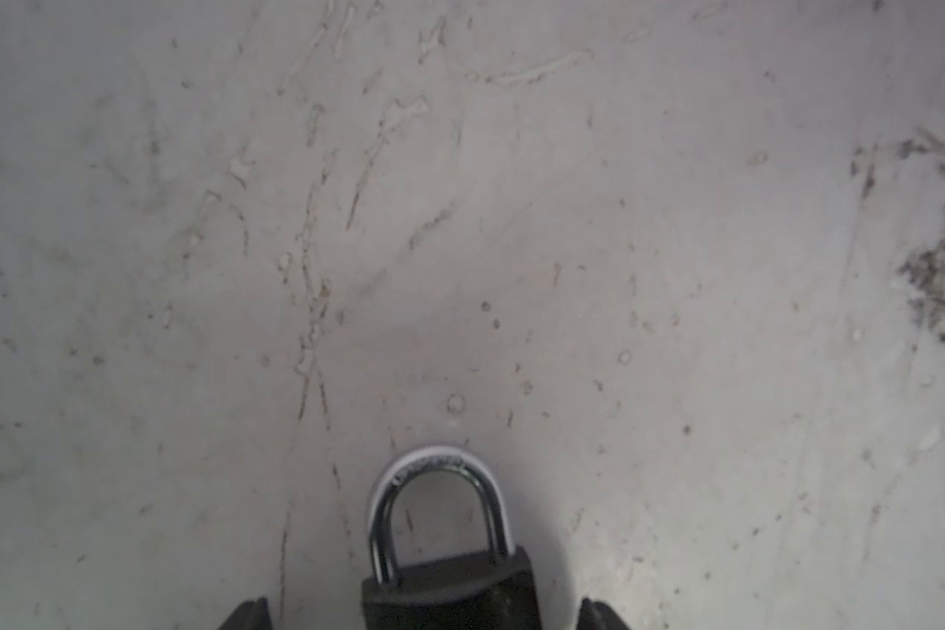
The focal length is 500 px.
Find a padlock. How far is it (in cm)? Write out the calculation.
Position in the image: (453, 613)
Opposite edges: (363, 612), (534, 580)
Apparent size = sqrt((534 - 363)^2 + (612 - 580)^2) = 174 px
True size ≈ 3.2 cm
Distance = focal length * true size / apparent size = 500 * 3.2 / 174 = 9.2 cm
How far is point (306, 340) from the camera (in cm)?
9.6
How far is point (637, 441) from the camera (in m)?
0.10
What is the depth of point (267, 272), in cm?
9.5
